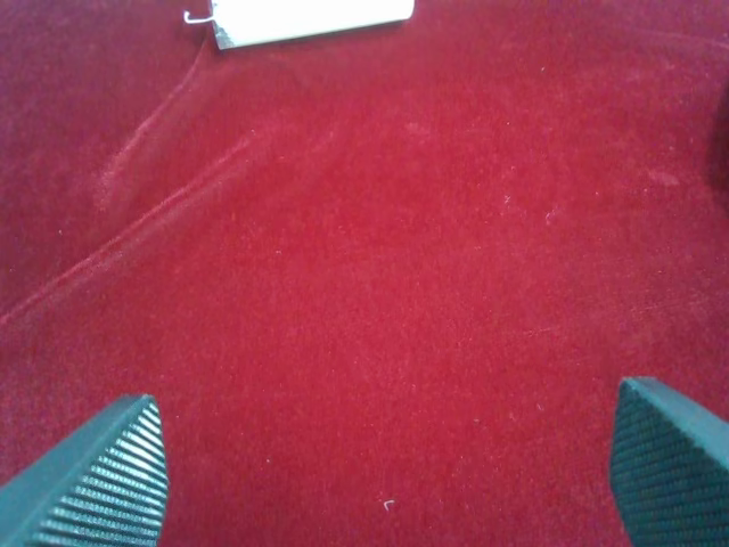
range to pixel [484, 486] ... 37.3 cm.
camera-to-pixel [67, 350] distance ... 40.5 cm.
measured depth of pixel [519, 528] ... 36.2 cm.
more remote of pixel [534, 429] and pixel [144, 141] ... Pixel [144, 141].
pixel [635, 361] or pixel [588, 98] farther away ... Pixel [588, 98].
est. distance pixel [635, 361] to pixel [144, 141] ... 35.8 cm.
